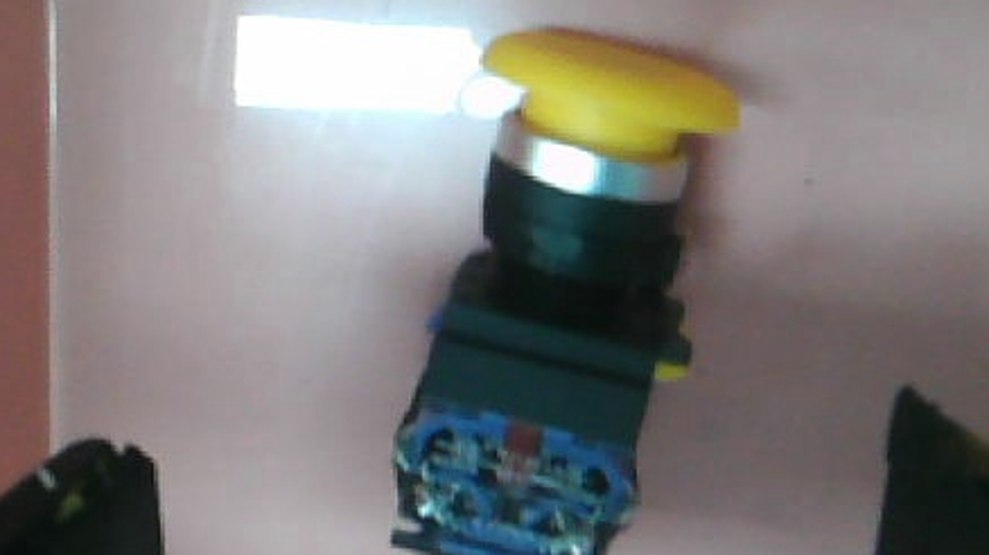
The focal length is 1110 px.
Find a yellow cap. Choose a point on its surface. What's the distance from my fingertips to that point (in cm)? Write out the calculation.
Where the fingertips would meet: pixel (518, 513), depth ≈ 11.7 cm
Yellow cap: pixel (610, 98), depth ≈ 15.0 cm
Forward = object depth − fingertip depth = 15.0 − 11.7 = 3.3 cm
Right of the fingertips ≈ 1.3 cm
Down from the fingertips ≈ -4.7 cm
Total distance = √(forward² + right² + down²) = √(3.3² + 1.3² + (-4.7)²) = 5.9 cm
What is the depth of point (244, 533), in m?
0.202
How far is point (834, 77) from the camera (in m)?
0.182
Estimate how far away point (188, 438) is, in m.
0.200
